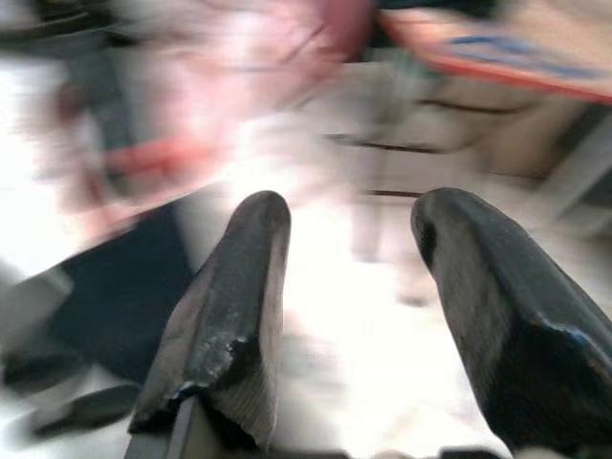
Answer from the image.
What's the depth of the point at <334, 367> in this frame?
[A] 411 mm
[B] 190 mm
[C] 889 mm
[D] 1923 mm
C
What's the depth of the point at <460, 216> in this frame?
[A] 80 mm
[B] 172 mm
A
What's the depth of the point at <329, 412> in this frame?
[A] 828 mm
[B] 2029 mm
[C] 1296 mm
A
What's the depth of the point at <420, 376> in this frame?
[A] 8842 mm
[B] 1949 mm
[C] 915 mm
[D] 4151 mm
C
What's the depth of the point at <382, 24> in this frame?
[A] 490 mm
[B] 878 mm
B
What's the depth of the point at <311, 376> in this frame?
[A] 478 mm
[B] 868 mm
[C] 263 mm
B
